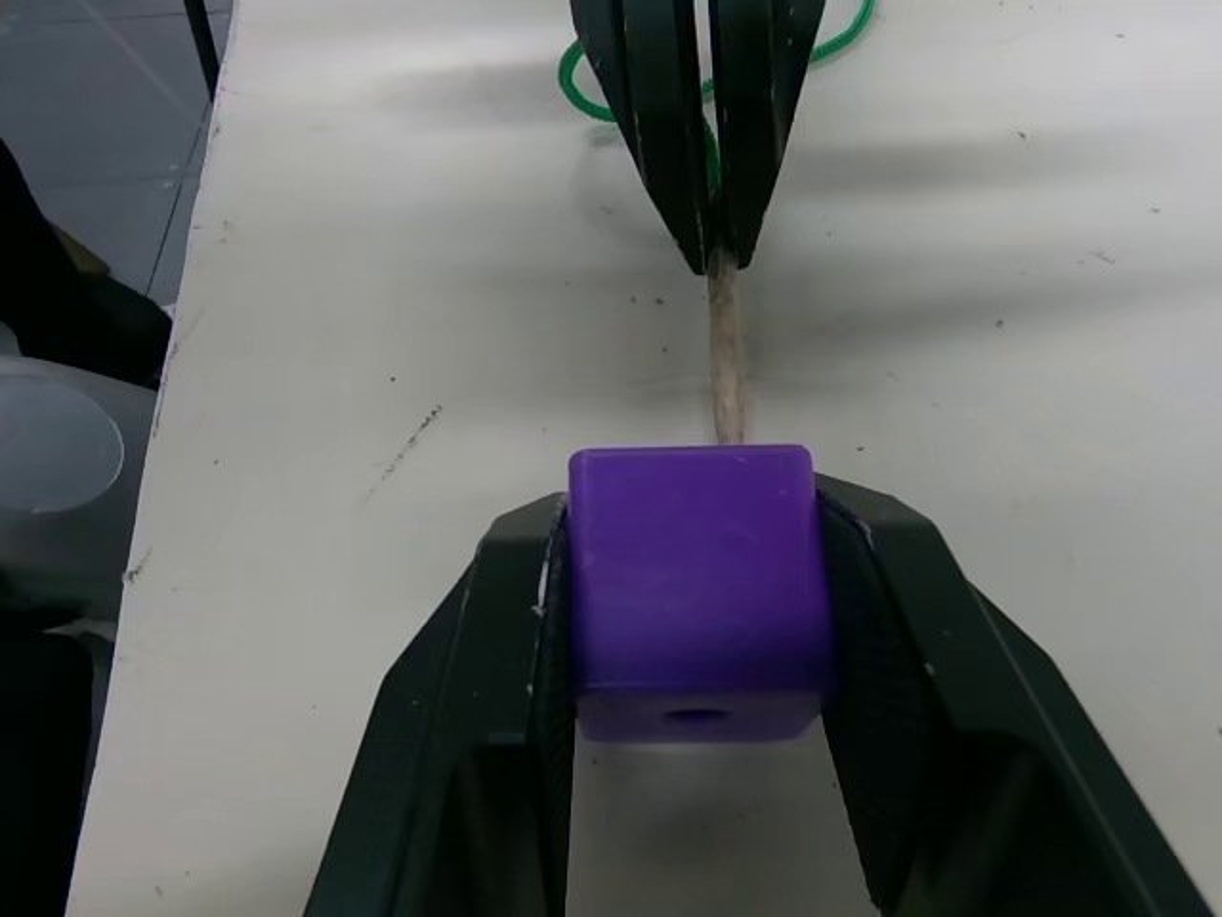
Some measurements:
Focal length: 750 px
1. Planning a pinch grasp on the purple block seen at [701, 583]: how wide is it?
Approx. 27 mm.
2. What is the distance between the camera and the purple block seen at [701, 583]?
Approx. 78 mm.
